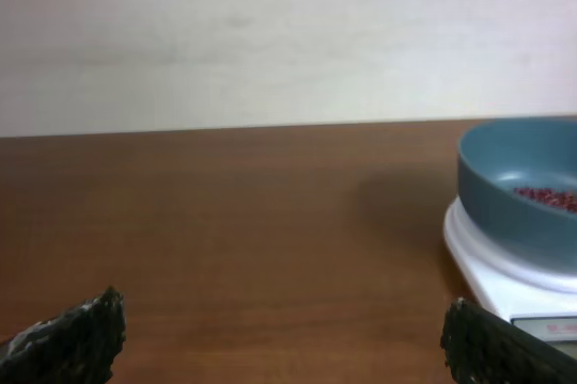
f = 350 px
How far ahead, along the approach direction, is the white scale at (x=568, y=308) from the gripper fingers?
About 0.113 metres.
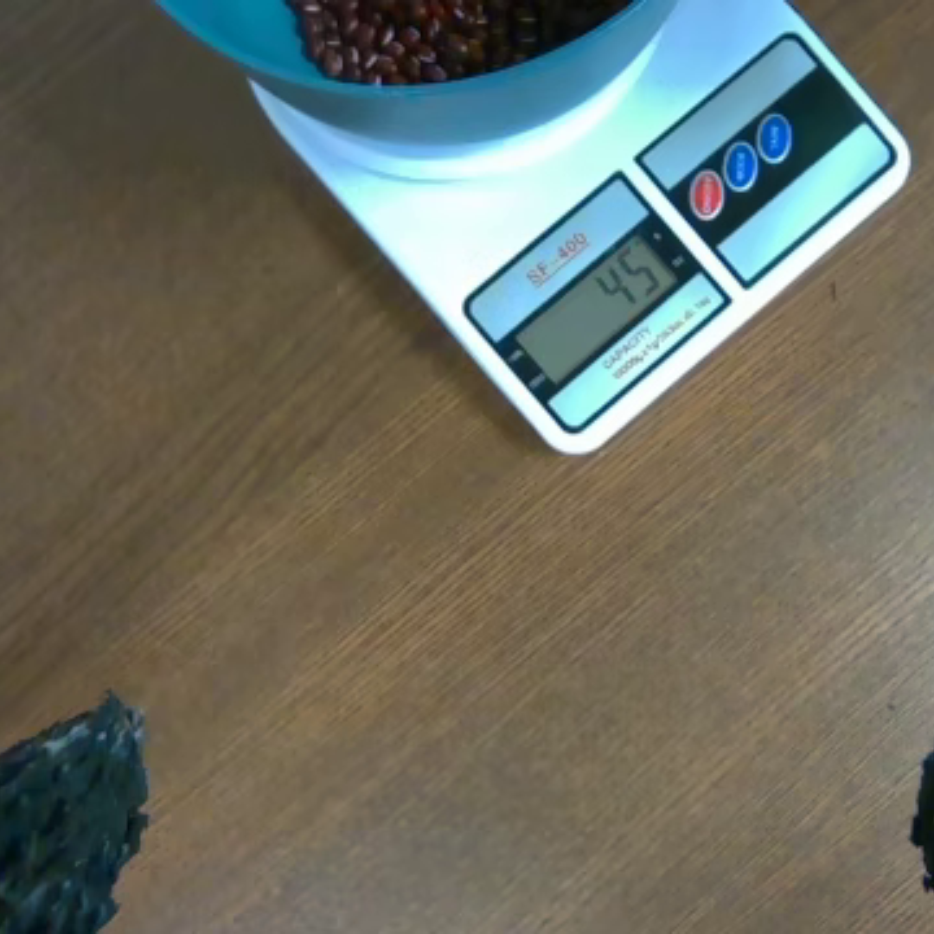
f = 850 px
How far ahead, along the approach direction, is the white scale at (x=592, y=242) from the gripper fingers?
About 0.203 metres.
